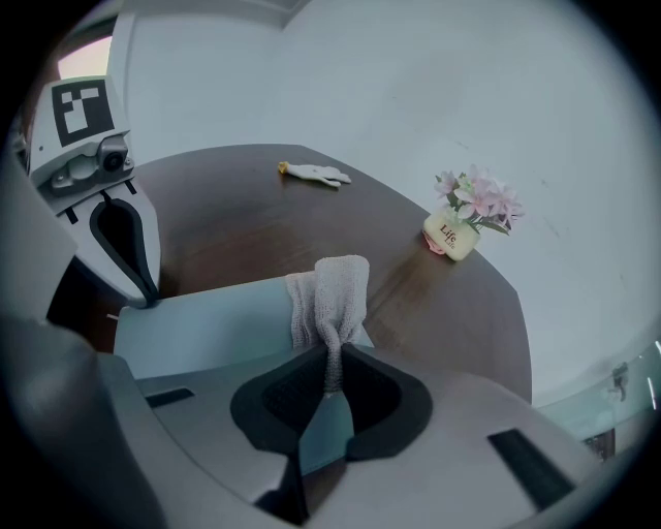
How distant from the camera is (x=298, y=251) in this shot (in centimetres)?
20.0

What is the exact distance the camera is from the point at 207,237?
0.570ft

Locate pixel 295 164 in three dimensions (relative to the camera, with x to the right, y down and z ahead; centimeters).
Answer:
(-12.5, -34.4, 46.7)

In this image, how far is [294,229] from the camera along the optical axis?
228 mm

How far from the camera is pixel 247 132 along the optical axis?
24.40 inches

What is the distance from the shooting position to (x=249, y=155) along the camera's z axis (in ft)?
1.49

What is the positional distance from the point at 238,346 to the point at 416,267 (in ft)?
0.87

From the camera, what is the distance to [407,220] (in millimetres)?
378

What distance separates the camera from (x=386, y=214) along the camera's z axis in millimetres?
363

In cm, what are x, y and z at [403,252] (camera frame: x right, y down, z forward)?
(12.5, -2.5, 26.6)

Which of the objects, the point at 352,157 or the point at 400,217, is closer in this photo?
the point at 400,217

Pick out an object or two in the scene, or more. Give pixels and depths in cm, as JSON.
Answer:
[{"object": "gray cloth", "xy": [331, 290], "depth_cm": 12.3}, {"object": "little flower pot", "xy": [451, 234], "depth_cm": 27.8}]

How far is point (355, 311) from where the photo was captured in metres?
0.12

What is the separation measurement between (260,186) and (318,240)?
20.9 centimetres

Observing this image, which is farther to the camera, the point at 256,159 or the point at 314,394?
the point at 256,159

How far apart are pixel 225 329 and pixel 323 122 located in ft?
3.03

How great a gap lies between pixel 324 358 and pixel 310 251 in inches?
5.46

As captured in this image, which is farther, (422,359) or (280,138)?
(280,138)
